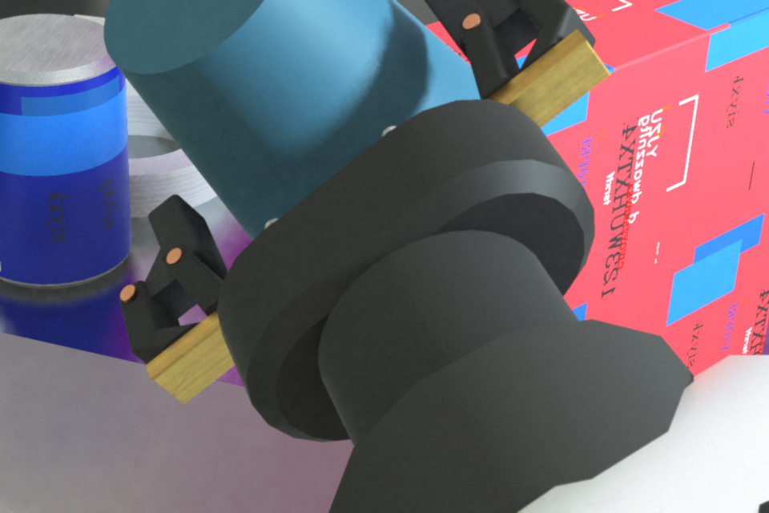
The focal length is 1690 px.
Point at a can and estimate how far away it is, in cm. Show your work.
Position in the image: (61, 153)
Edge pixels: (65, 15), (65, 287)
Span in the image = 287 - 15 = 272 px
Real span ~ 12.6 cm
Depth = focal length * real span / span in the image = 1690 * 12.6 / 272 = 78.3 cm
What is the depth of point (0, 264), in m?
0.780
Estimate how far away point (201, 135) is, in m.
0.410
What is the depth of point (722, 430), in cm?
28.5
